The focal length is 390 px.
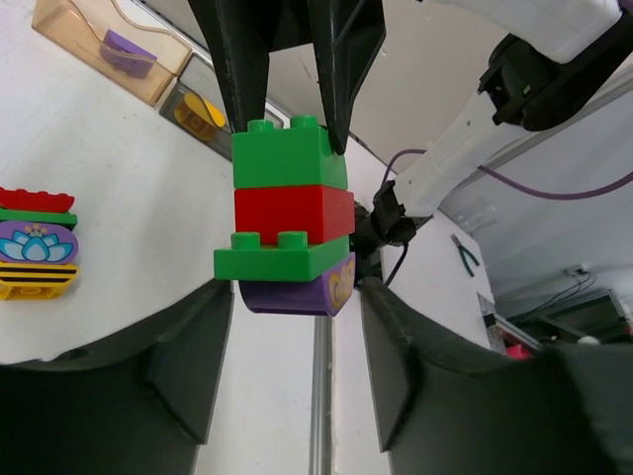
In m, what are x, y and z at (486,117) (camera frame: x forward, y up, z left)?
(0.436, 0.140, -0.200)

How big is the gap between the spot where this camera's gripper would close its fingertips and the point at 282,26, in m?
0.123

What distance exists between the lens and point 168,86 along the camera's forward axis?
1.662 feet

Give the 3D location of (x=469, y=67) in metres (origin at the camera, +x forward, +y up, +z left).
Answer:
(0.744, 0.335, -0.310)

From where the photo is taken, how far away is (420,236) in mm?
911

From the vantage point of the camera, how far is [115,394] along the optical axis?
6.3cm

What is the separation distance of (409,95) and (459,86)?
9.7 centimetres

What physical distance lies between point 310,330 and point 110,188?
11.89 inches

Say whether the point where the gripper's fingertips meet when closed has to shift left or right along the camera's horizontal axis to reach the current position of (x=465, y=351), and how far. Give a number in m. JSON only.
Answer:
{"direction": "right", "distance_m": 0.036}

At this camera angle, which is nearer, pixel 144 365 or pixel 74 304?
pixel 144 365

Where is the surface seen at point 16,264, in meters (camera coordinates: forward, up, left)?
(0.301, -0.018, 0.230)

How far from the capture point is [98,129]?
0.447m

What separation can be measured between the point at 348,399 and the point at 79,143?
447mm

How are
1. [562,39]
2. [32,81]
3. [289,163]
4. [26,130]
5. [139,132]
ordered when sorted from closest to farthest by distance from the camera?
1. [289,163]
2. [562,39]
3. [26,130]
4. [32,81]
5. [139,132]

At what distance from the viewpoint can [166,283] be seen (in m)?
0.416

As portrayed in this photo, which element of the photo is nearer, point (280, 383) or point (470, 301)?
point (280, 383)

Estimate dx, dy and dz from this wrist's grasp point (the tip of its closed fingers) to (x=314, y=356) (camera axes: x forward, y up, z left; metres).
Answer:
(0.363, -0.136, -0.012)

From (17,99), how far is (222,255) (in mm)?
421

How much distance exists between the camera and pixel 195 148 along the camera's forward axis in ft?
1.771

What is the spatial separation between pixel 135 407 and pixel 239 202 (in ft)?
0.244

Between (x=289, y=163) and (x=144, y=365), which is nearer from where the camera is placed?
(x=144, y=365)

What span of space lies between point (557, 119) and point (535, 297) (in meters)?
2.682

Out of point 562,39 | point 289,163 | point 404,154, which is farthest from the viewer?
point 404,154

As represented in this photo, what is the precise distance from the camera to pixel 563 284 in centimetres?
252.9

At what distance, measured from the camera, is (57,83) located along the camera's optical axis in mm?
437

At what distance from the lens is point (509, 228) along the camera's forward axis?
1.194m

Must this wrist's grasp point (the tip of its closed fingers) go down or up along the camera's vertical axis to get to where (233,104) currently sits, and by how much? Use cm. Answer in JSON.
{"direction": "up", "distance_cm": 6.7}
